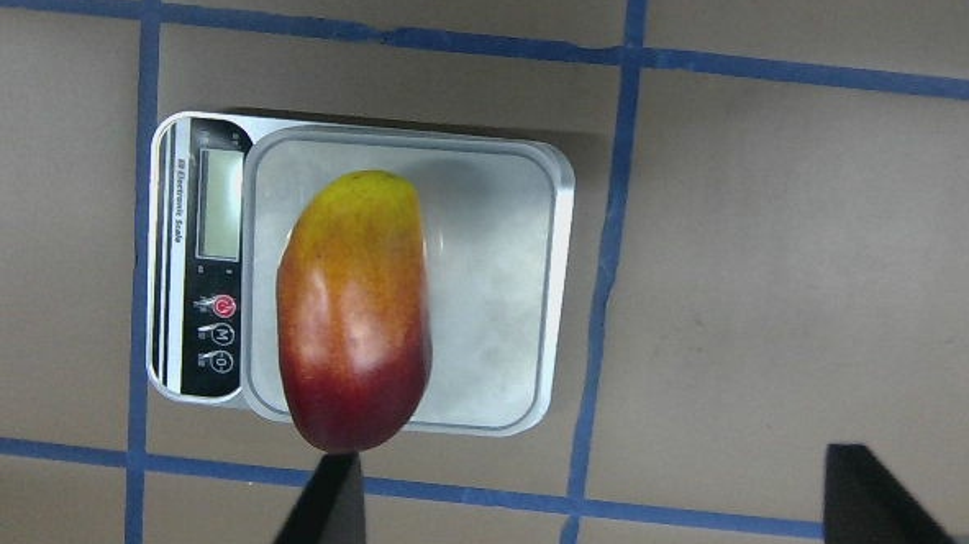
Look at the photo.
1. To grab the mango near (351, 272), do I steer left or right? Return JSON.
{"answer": "left"}
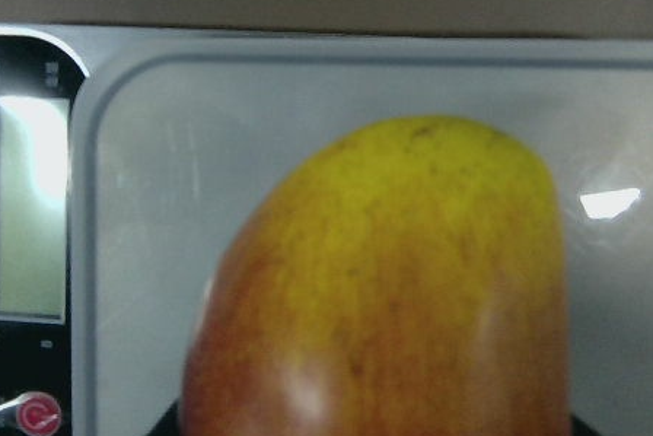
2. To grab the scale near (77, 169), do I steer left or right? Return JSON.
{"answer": "left"}
